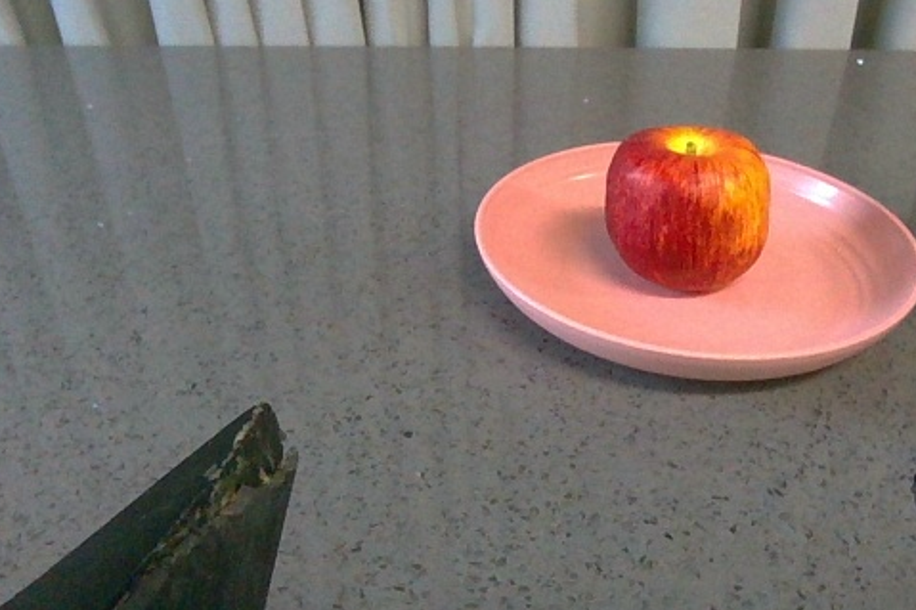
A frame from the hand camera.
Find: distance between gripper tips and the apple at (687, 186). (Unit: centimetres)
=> 20.7 cm.
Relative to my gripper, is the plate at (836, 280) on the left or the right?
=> Right.
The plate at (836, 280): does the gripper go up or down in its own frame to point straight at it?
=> Down.
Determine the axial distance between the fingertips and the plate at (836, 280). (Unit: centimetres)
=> 20.8 cm.
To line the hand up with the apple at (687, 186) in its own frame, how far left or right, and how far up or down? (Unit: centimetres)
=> Right by 5.6 cm / down by 5.6 cm.
